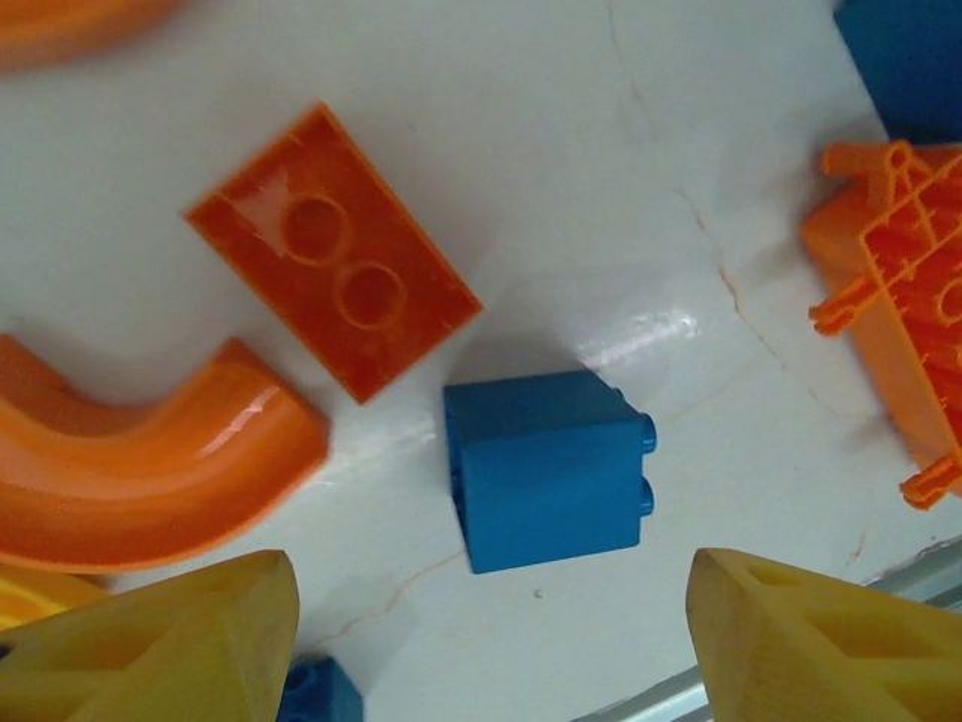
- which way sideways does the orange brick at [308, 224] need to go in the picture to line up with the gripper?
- Right.
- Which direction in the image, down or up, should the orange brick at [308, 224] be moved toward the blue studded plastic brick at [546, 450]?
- Down.
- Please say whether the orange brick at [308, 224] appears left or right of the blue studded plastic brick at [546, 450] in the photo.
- Left.
